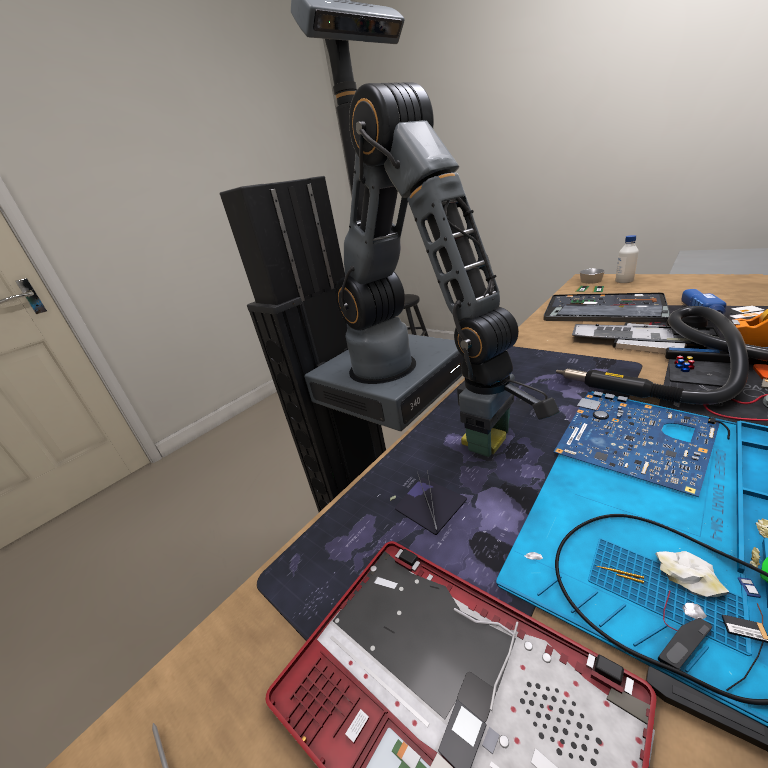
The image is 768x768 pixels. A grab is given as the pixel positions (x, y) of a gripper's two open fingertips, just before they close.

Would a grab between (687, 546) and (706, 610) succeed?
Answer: Yes

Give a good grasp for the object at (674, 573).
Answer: [[643, 552], [742, 600]]

